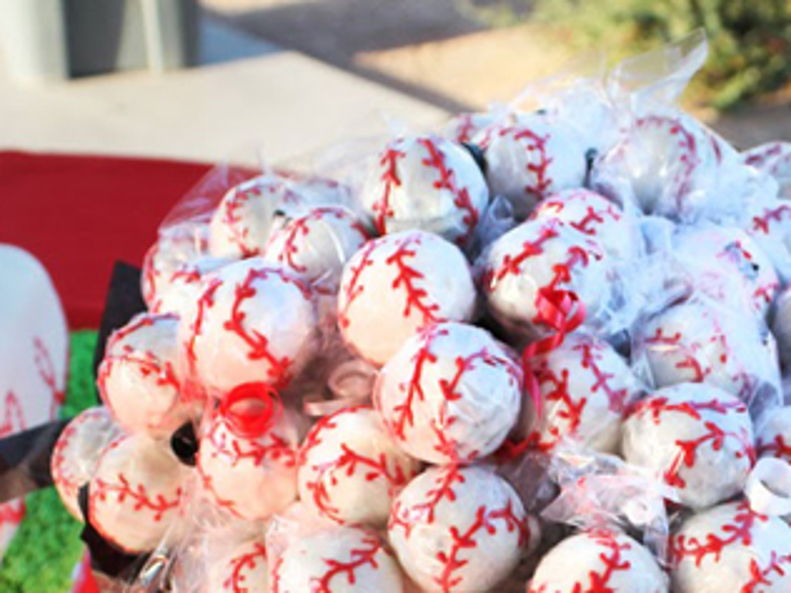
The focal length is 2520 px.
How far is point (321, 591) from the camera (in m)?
0.689
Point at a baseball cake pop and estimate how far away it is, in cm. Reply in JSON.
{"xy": [709, 349], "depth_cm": 72.8}
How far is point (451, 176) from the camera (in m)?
0.745
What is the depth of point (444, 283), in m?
0.706
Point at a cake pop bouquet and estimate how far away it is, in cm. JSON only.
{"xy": [597, 484], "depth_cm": 70.0}
